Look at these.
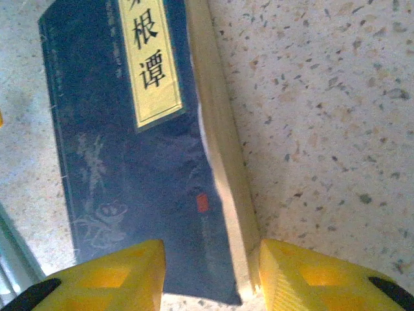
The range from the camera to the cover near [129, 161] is 5.1 in.
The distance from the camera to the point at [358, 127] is 3.5 in.
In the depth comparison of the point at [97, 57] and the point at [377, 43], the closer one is the point at [377, 43].
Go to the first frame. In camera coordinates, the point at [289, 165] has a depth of 4.0 in.
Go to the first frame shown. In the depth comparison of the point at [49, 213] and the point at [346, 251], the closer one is the point at [346, 251].
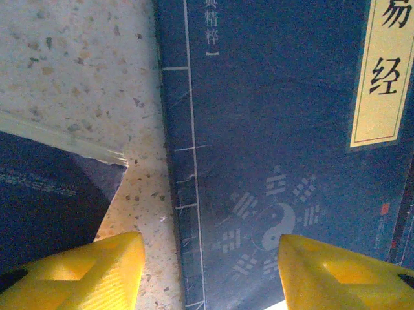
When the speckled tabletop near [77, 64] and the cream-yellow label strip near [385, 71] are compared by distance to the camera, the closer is the speckled tabletop.
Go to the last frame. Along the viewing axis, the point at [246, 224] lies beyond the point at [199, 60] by 1.1 in.
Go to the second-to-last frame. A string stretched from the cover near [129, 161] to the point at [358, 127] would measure 4.1 in.
